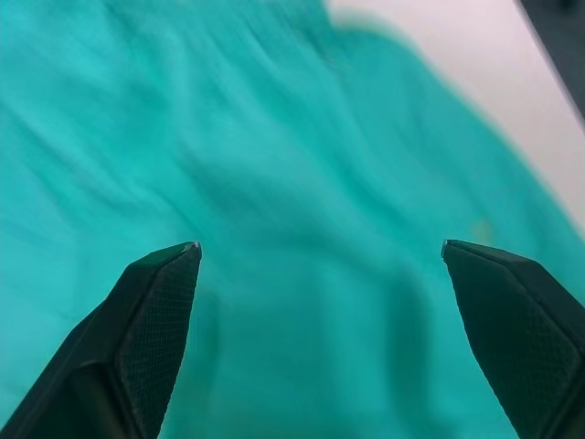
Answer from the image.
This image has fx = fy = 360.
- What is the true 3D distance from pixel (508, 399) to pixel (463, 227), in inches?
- 3.4 in
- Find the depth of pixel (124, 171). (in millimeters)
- 179 mm
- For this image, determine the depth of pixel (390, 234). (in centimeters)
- 14.5 cm
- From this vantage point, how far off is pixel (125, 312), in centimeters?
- 6.5 cm
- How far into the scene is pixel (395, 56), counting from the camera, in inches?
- 7.8 in
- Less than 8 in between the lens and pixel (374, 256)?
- yep
